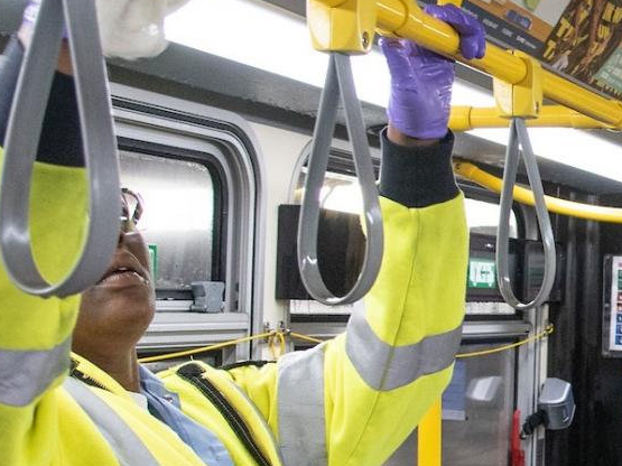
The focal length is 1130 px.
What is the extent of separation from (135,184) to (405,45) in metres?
1.58

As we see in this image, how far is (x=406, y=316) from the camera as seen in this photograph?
5.90ft

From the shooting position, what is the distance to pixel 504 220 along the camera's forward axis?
67.2 inches

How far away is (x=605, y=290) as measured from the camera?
577cm

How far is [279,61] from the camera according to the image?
2.76m

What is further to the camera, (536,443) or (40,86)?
(536,443)

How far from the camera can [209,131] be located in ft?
10.6

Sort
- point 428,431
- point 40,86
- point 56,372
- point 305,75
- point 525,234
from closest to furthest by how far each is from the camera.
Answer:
point 40,86, point 56,372, point 305,75, point 428,431, point 525,234

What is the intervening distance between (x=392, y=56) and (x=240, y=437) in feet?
2.33

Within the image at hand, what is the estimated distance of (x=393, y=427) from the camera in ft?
6.58

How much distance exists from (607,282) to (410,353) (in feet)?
13.6

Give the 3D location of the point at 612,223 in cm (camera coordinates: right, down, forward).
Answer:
(147, -5, 571)

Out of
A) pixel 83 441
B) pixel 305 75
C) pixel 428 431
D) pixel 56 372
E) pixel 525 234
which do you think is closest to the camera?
pixel 56 372

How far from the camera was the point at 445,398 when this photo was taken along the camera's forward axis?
4.95m

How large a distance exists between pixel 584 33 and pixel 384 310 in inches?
102

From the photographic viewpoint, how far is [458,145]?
435 centimetres

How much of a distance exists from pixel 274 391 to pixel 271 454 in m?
0.22

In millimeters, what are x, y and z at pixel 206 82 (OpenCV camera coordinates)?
(-281, -407, 3021)

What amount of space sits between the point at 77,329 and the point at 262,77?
124 cm

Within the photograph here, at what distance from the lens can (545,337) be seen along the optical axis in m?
5.71

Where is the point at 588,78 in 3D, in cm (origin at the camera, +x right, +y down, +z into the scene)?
(104, -58, 434)

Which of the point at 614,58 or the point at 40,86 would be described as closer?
the point at 40,86

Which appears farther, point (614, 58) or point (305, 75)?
point (614, 58)
